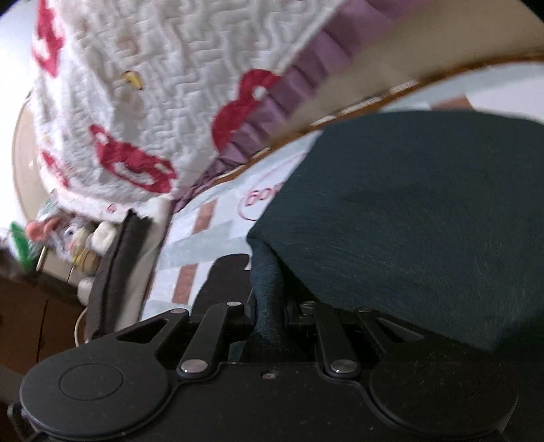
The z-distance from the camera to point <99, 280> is 0.506 m.
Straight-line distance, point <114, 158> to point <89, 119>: 0.129 m.
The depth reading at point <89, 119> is 0.393 m.
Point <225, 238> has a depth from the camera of 0.358 m.
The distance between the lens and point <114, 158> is 0.508 m.
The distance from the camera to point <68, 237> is 0.771 m.
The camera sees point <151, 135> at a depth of 0.416 m.
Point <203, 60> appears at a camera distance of 0.264 m.
